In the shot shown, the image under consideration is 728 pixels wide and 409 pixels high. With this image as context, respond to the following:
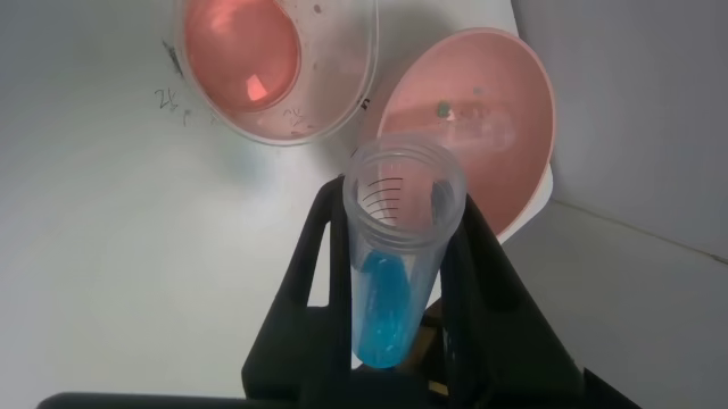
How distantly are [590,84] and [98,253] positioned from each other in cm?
37.9

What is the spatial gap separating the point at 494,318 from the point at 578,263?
424 mm

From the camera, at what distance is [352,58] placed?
0.260 m

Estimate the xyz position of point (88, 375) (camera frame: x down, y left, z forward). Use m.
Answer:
(0.115, 0.187, 0.250)

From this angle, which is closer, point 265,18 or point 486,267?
point 486,267

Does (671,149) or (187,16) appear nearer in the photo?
(187,16)

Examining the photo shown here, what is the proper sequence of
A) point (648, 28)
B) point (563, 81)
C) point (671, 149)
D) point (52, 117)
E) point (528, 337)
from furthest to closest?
point (563, 81)
point (671, 149)
point (648, 28)
point (52, 117)
point (528, 337)

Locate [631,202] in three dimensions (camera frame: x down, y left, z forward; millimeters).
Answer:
(-5, -250, 338)

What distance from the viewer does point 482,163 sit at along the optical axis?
1.004 feet

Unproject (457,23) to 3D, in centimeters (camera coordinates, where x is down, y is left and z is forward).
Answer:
(-14.5, -7.5, 28.7)

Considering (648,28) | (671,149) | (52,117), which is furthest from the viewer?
(671,149)

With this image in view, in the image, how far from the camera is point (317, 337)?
74 mm

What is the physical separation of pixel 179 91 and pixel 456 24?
20.9cm

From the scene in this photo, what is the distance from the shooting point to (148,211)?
9.23 inches

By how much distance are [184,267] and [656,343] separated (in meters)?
0.458

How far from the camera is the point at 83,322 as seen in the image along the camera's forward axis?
0.238m

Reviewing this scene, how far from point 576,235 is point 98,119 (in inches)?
17.92

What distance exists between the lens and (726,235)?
28.3cm

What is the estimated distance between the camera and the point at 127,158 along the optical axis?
22.0 centimetres

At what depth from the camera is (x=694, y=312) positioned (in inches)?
13.09

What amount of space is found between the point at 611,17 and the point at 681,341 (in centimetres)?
31.1

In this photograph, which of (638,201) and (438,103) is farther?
(638,201)

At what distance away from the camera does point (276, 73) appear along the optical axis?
24.0 cm
